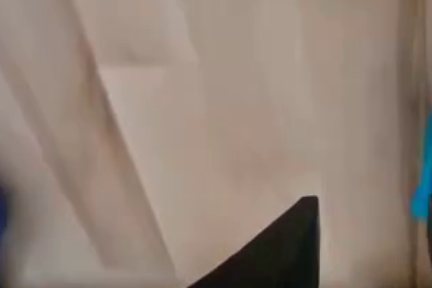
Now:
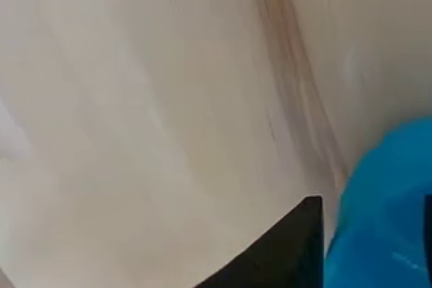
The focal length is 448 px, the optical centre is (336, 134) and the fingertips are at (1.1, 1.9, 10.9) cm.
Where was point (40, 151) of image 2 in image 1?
[201, 64]
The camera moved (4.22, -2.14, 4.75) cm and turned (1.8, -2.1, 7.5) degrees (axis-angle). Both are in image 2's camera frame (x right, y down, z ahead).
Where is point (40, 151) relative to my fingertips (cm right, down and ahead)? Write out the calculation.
Match in image 1: (201, 64)
Lens distortion: small
Without the rotation = (201, 64) rotated by (-1.8, 2.1, -7.5) degrees = (212, 96)
Shift in x = 212 - 40 = 172 px
Pixels from centre = 212 - 336 = -124 px
Depth = (focal length × move right - pixels from centre × move ahead) / shift = (448 × 4.22 - (-124) × 4.75) / 172 = (1890.56 - (-589)) / 172 = 2479.56 / 172 = 14.4 cm
Right of the camera = (x - centre x) × depth / focal length = (40 - 336) × 14.4 / 448 = -9.5 cm
Down from the camera = (y - centre y) × depth / focal length = (151 - 134) × 14.4 / 448 = 0.5 cm
From the fingertips = (right, down, depth) - fingertips = (-9.5, 0.5, 14.4) - (1.1, 1.9, 10.9) = (-10.6, -1.4, 3.5) cm
Between the fingers? no
